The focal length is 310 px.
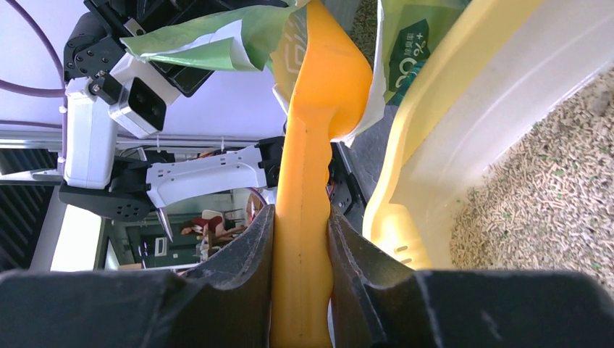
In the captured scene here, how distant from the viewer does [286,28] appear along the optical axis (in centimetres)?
18.5

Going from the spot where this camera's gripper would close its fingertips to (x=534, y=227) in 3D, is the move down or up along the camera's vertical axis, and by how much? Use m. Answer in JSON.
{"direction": "down", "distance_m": 0.026}

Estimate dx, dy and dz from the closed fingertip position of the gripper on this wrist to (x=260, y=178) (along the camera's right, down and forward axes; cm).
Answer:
(-7.6, -1.1, 39.1)

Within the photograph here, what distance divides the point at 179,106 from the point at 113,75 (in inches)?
22.03

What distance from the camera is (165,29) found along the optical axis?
0.202 meters

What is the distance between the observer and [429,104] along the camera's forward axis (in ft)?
0.689

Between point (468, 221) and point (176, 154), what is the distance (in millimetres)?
791

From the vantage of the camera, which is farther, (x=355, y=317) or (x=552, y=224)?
(x=552, y=224)

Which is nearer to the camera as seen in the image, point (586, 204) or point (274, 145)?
point (586, 204)

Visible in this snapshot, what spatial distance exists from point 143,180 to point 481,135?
49.0cm

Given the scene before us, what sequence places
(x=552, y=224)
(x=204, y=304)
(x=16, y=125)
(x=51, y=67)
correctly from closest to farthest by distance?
1. (x=204, y=304)
2. (x=552, y=224)
3. (x=51, y=67)
4. (x=16, y=125)

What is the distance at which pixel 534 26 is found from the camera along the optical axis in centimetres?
22.0

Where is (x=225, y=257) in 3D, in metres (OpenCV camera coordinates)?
(-0.022, 0.023, 0.086)

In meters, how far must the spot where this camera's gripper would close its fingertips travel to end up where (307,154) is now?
0.028

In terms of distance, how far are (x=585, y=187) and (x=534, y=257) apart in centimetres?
7.4

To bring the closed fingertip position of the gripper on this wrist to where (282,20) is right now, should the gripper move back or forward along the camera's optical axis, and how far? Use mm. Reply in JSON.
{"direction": "forward", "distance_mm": 22}

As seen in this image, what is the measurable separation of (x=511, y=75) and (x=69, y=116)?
18.96 inches

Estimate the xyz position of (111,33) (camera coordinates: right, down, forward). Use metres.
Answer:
(-0.198, -0.144, 0.316)

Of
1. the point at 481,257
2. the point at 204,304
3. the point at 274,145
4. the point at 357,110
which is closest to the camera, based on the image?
the point at 204,304

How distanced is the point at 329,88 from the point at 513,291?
14.7 cm

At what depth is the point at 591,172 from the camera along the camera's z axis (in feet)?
0.704

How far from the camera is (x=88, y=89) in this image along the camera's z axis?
0.265 m

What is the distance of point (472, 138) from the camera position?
29.2 cm

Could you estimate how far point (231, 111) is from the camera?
0.855m

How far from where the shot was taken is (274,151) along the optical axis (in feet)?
1.805

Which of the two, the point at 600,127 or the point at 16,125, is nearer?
the point at 600,127

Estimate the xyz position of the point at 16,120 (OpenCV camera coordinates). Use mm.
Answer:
(-686, -128, 733)
